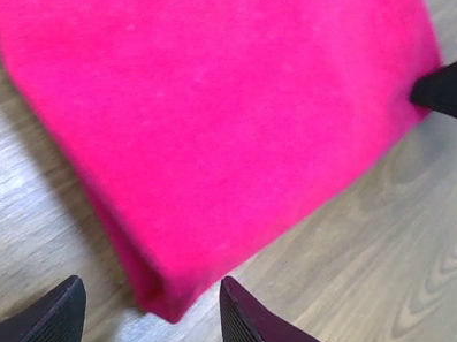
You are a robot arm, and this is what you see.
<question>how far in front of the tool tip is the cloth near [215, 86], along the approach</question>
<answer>8.1 cm</answer>
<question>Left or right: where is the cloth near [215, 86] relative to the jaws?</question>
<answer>right</answer>
